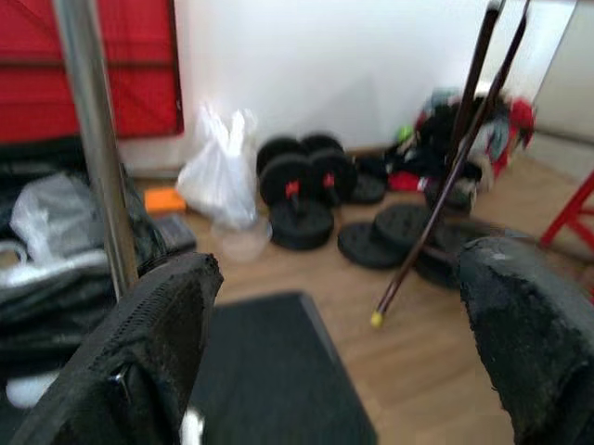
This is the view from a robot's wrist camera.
From the camera's viewpoint, the closer of the point at (77, 328) and the point at (301, 334) is the point at (77, 328).
From the viewpoint of this photo, the point at (93, 302) is 68 cm away.
The camera is separated from the point at (302, 417) by 71 cm.
From the lens, the point at (67, 243) is about 77 cm away.
Straight-line distance, the point at (592, 210) to the point at (77, 328): 142 cm.
